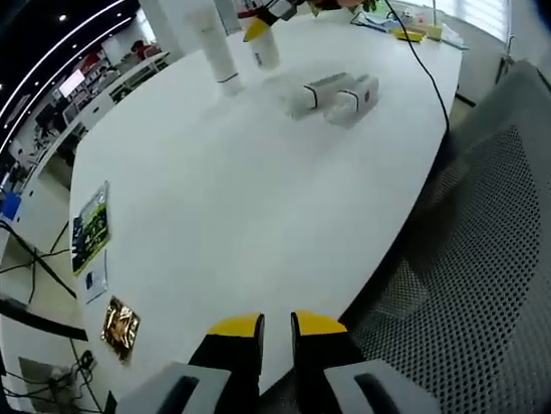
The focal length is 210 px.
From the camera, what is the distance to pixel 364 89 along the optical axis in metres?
0.236

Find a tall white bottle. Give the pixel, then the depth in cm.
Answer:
(213, 42), 26.6 cm

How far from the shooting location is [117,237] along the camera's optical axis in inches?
8.86

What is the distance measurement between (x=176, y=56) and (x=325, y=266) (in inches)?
118.86

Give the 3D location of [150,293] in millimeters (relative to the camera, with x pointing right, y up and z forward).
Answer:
(-126, -86, 173)

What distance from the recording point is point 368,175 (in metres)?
0.192

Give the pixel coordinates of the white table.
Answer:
(245,193)

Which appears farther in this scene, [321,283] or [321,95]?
[321,95]

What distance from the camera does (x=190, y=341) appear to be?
5.57 inches

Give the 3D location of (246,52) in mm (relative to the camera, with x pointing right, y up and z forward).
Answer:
(-91, 489, 537)

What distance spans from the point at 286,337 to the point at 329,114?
0.244 metres

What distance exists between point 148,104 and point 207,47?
0.353 m

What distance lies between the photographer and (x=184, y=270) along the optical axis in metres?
0.180

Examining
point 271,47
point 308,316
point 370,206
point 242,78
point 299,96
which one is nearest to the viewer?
point 308,316

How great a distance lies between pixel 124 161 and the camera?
332 mm

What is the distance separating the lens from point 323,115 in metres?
0.259

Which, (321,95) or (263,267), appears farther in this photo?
(321,95)

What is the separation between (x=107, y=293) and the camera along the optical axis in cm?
18.2

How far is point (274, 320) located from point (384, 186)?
0.501 ft
